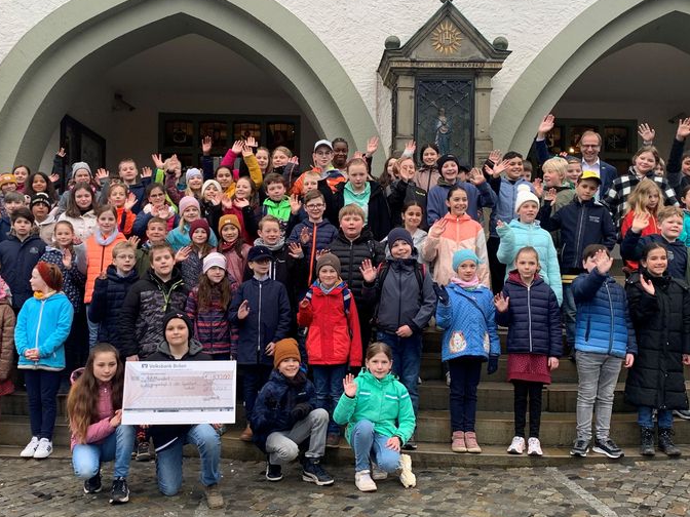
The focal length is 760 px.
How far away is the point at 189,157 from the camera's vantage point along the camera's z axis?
14761 millimetres

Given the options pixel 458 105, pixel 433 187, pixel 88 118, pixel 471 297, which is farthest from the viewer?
pixel 88 118

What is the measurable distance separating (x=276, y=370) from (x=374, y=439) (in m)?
0.83

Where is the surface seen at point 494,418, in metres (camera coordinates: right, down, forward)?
(1.24, 1.33, 6.37)

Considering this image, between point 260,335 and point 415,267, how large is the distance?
1351 mm

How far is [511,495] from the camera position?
5068mm

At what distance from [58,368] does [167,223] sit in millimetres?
1574

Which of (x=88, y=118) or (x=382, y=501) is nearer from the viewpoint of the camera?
(x=382, y=501)

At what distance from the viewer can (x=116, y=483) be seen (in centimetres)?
490

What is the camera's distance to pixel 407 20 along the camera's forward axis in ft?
33.9

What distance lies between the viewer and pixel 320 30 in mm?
10339

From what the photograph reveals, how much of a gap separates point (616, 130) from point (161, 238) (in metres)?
11.6

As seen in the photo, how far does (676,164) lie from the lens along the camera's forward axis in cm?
817

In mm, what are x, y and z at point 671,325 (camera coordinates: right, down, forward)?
(2518, 519, 5969)

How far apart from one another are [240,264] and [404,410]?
78.3 inches

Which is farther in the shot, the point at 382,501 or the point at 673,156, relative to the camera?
the point at 673,156

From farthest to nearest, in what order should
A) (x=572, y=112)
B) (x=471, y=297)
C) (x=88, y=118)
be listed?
1. (x=572, y=112)
2. (x=88, y=118)
3. (x=471, y=297)

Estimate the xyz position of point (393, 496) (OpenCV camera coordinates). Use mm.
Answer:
(321, 1583, 5054)

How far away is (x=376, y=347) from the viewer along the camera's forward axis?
5423 mm

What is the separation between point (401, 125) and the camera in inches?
377

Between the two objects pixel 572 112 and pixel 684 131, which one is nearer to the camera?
pixel 684 131

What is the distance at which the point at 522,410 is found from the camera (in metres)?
5.92

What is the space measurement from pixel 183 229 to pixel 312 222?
120 cm
